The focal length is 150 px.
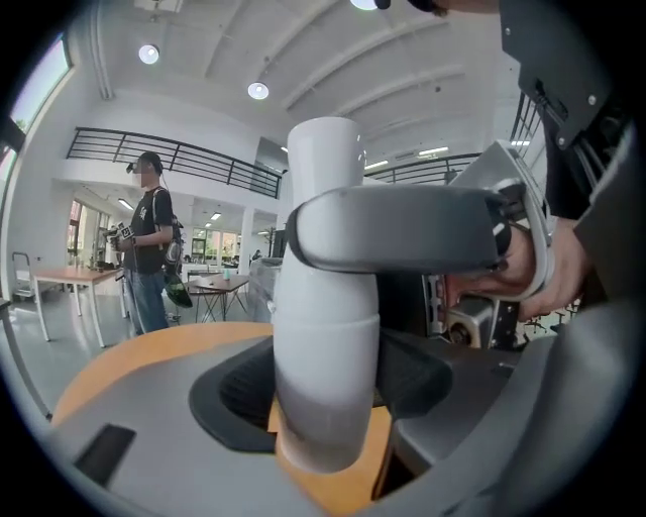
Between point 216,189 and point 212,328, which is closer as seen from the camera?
point 212,328

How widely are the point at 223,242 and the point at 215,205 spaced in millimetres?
6713

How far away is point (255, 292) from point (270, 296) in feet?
1.028

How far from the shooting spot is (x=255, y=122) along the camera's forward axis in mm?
4841

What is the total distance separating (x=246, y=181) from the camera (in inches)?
207.71

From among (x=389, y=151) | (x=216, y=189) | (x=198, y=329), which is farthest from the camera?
(x=389, y=151)

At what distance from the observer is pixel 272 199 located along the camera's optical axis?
575.5cm

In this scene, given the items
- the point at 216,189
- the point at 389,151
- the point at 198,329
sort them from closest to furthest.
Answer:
the point at 198,329, the point at 216,189, the point at 389,151

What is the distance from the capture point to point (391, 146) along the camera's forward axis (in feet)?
23.149

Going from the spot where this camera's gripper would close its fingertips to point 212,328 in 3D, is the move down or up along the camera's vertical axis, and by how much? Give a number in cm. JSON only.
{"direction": "down", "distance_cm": 44.4}

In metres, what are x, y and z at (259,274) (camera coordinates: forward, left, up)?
(1.902, 0.820, -0.241)

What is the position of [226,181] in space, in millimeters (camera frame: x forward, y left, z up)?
(4629, 3445, 2679)

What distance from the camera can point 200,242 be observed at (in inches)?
370.48

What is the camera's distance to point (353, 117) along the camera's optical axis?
18.382 feet

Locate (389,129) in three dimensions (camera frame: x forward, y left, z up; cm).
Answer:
(586.8, -325.6, 619.2)

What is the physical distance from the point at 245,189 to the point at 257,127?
2946mm

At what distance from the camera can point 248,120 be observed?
181.96 inches

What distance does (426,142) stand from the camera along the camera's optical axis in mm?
6098

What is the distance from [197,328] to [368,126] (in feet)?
30.009

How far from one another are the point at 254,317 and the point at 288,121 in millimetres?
8175

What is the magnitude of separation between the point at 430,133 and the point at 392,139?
2.027m

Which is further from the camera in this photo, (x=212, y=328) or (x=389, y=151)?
(x=389, y=151)

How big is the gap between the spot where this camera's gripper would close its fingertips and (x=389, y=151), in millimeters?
10365

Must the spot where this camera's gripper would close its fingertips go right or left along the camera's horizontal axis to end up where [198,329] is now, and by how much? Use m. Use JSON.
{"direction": "left", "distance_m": 0.830}

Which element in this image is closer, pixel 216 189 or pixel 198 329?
pixel 198 329

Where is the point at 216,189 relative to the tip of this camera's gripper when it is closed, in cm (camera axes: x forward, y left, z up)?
(412.6, 353.2, 226.5)

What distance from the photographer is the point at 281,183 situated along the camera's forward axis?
614.2cm
